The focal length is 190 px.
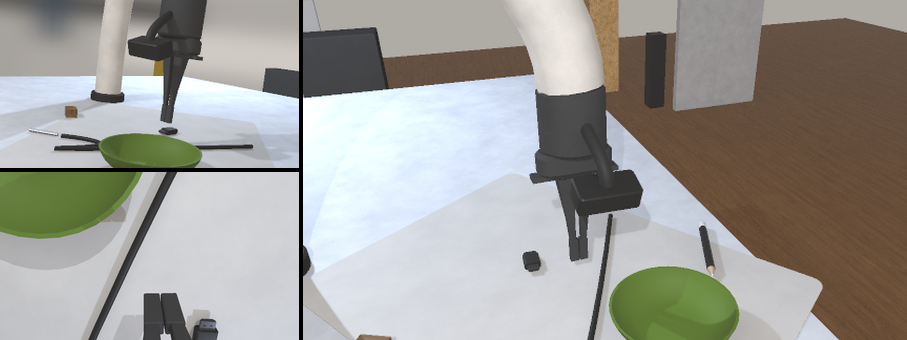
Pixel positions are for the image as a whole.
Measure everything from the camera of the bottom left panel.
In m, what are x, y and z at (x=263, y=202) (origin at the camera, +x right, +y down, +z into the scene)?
(0.087, -0.041, 0.144)

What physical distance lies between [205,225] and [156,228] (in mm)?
39

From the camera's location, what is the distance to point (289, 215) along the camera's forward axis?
14.8 centimetres

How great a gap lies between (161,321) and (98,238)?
8.4 centimetres

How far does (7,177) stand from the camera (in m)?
0.125

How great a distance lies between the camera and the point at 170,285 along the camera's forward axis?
16.1cm

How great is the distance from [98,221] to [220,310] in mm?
133

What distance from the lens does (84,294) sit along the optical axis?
16.1cm

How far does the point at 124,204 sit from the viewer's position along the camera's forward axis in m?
0.140

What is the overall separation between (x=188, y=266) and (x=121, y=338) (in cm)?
9.3

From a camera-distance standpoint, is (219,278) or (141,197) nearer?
(141,197)

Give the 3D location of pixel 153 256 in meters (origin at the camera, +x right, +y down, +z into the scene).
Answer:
(0.003, 0.001, 0.153)

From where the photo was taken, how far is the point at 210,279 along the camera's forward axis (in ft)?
0.529

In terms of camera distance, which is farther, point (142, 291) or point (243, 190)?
point (142, 291)

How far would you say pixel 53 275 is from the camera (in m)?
0.154

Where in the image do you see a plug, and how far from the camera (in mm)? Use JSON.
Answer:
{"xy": [205, 330], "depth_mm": 168}

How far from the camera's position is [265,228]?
0.150 metres
